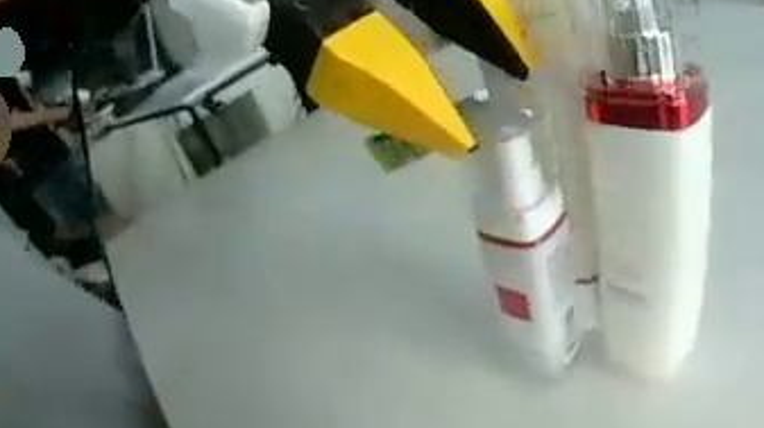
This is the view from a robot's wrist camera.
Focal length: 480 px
> The red cap and the white bottle @ [524, 229]: which of them is farther from the lens?
[1] the red cap [2] the white bottle
[2]
> width of the white bottle @ [524, 229]?
[1] 1.3 inches [2] 0.7 inches
[1]
